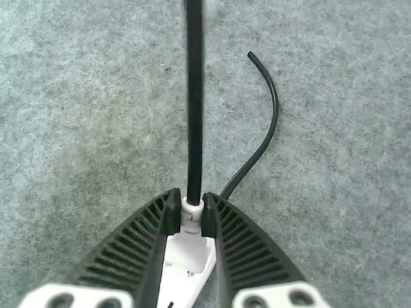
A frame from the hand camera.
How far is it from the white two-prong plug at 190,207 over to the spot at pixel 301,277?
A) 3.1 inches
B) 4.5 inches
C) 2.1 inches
C)
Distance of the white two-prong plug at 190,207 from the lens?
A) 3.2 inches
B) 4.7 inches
B)
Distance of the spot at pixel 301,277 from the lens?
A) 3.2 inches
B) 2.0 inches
A)
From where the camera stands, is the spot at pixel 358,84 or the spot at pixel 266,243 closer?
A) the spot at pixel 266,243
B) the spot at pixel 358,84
A)
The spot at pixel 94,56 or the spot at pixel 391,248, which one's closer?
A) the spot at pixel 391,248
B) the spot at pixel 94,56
A)
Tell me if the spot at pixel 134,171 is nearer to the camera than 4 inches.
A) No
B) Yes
A)
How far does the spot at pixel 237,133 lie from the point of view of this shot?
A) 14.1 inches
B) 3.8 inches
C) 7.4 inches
C)
